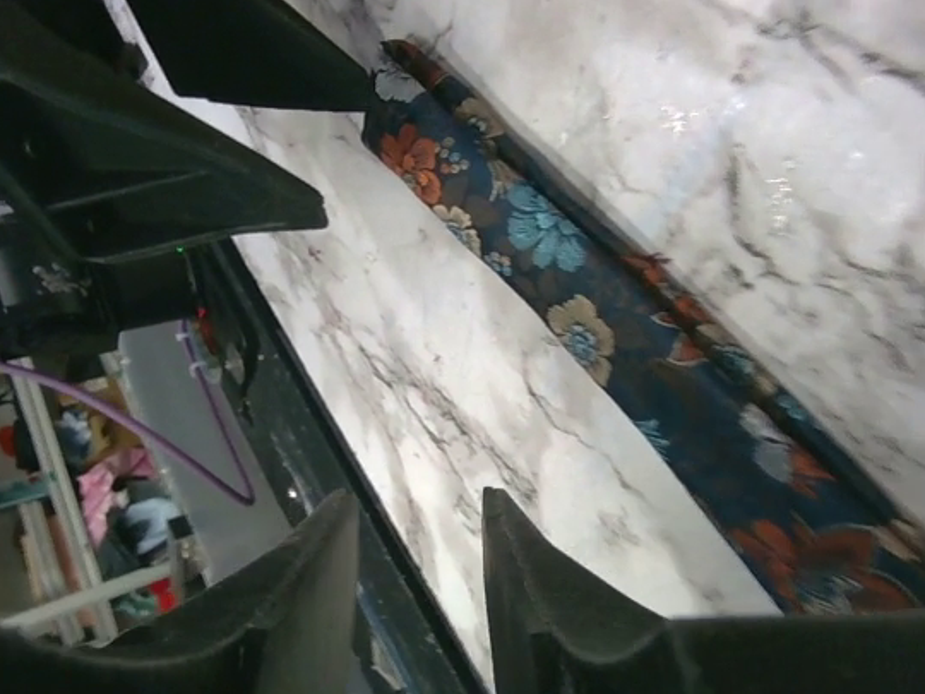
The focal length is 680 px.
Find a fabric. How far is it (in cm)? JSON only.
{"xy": [824, 538], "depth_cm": 13.8}
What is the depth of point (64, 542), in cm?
197.4
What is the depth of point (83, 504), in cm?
203.0
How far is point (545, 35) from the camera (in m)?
0.18
